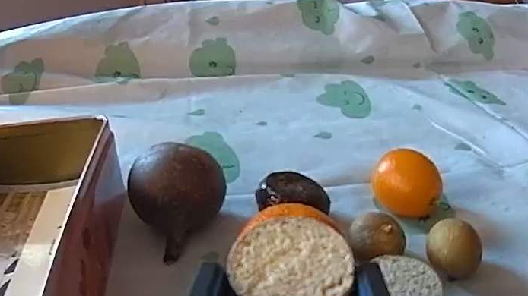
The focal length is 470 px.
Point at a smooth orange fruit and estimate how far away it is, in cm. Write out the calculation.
Position in the image: (405, 182)
Edge pixels: (375, 167), (437, 198)
Size in the image = √((437 - 375)² + (198 - 167)²) = 69 px
True size ≈ 3.7 cm
Depth = focal length · true size / size in the image = 470 · 3.7 / 69 = 25.2 cm
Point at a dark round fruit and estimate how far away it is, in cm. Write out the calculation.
Position in the image: (283, 185)
Edge pixels: (256, 189), (326, 193)
Size in the image = √((326 - 256)² + (193 - 189)²) = 70 px
True size ≈ 3.6 cm
Depth = focal length · true size / size in the image = 470 · 3.6 / 70 = 24.2 cm
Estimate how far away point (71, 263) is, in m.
0.159
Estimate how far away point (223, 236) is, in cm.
23.2
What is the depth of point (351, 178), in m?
0.279
